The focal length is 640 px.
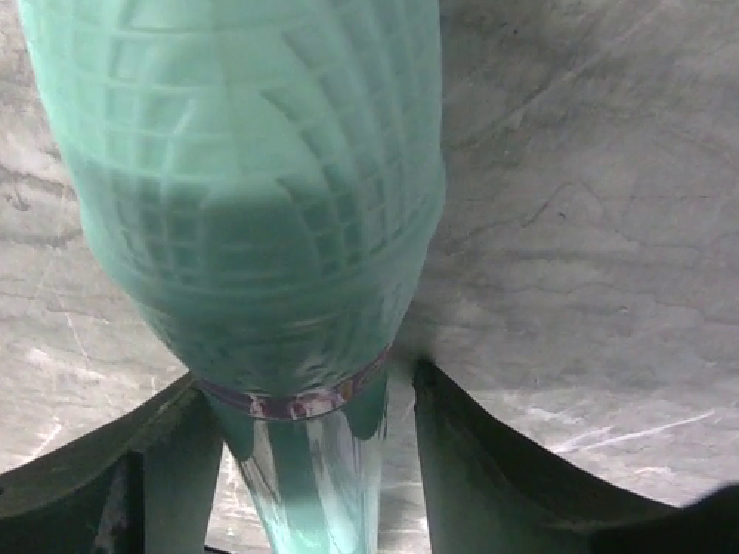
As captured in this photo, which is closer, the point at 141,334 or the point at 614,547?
the point at 614,547

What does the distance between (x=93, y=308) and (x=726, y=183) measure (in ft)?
0.44

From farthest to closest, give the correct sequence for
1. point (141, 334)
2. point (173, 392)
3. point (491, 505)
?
point (141, 334)
point (173, 392)
point (491, 505)

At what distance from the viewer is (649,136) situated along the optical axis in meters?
0.10

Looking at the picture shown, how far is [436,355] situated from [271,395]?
0.185 ft

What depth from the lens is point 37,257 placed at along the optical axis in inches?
5.59

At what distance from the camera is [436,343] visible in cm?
14.1

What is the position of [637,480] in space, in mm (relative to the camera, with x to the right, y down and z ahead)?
(71, 54, 171)

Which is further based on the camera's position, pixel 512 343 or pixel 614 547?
pixel 512 343

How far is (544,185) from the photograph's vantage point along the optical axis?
0.10m

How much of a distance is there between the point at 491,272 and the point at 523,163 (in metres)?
0.03

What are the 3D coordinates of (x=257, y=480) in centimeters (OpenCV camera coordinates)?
(-2.2, 4.0, 12.4)

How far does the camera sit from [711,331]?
12.4cm

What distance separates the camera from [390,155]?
0.07 meters

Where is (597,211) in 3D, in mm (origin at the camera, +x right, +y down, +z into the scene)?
(37, -11, 107)

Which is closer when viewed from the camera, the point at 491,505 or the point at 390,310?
the point at 491,505

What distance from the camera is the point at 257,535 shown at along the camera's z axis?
256 millimetres

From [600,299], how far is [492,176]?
3.5 centimetres

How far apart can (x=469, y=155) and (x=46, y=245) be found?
95 mm

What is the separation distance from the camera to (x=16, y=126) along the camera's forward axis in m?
0.11

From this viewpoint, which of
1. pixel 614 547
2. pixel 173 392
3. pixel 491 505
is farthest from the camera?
pixel 173 392

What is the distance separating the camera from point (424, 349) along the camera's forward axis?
0.14m
